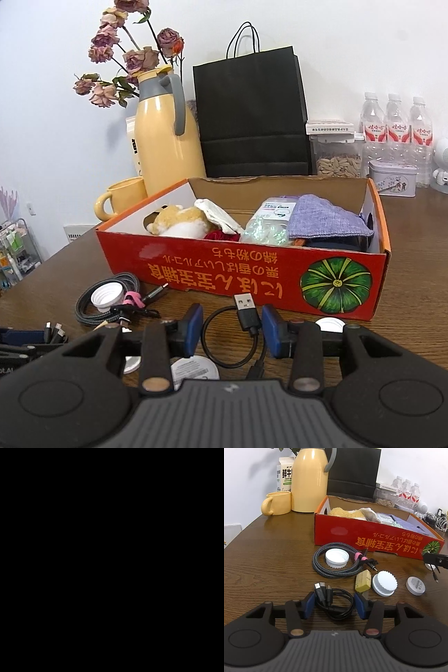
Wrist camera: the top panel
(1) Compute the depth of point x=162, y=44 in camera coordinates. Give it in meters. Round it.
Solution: 0.46 m.
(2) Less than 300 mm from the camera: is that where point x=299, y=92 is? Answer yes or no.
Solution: No.
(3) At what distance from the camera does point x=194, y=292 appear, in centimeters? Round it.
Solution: 27 cm.
